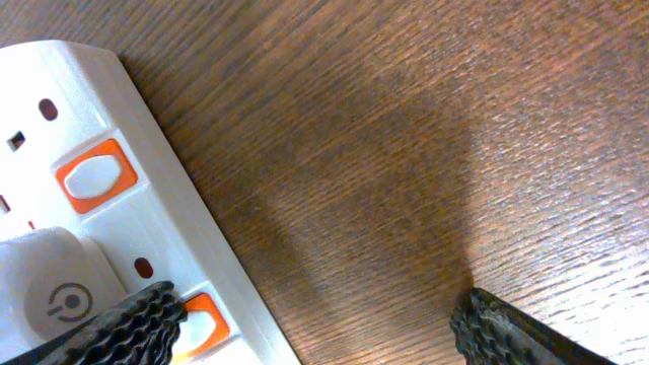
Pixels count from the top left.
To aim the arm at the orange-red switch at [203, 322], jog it thirty-five millimetres to the left and eight millimetres down.
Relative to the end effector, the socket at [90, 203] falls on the left.
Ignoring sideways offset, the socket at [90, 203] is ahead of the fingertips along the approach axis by twelve millimetres.
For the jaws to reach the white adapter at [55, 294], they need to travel sixty-one millimetres to the left, sixteen millimetres up and fifteen millimetres back.
